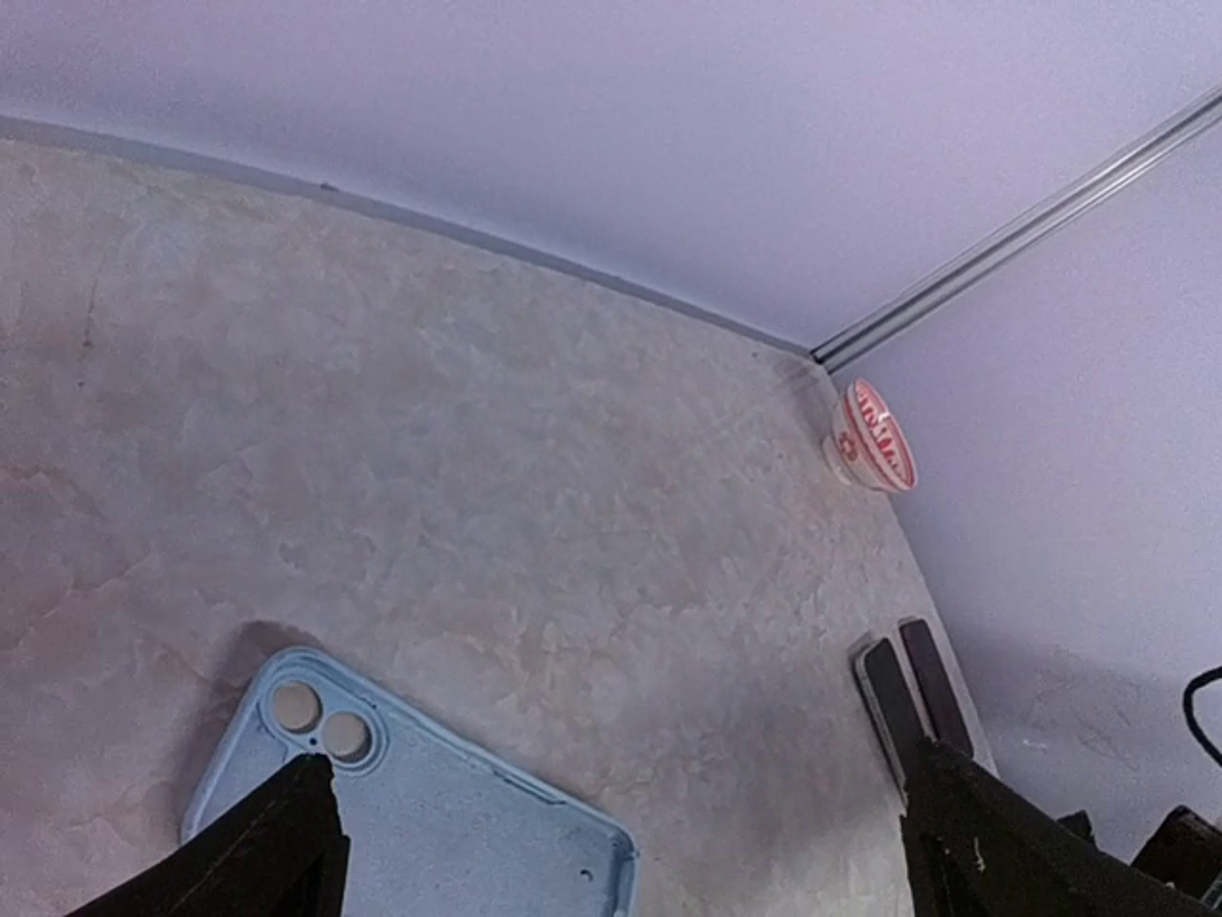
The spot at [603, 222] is 1 in above the counter.
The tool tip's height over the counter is 5 in.
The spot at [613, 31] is 5 in above the counter.
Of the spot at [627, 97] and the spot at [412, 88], the spot at [412, 88] is lower.
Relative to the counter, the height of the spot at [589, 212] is 1 in.
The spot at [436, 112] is 2 in above the counter.
